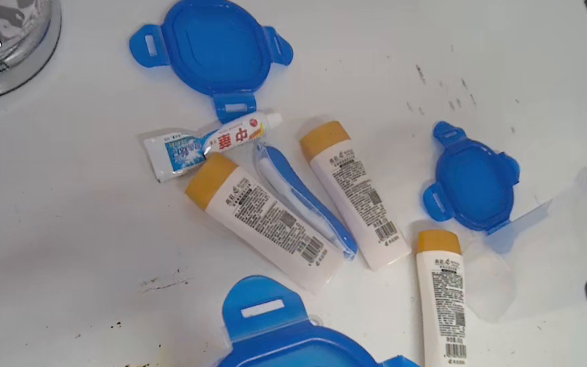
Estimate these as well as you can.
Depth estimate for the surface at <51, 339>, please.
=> 0.274 m.
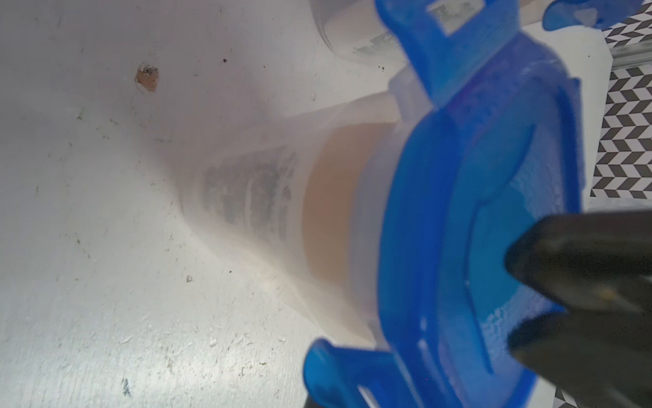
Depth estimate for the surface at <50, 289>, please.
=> 0.134 m.
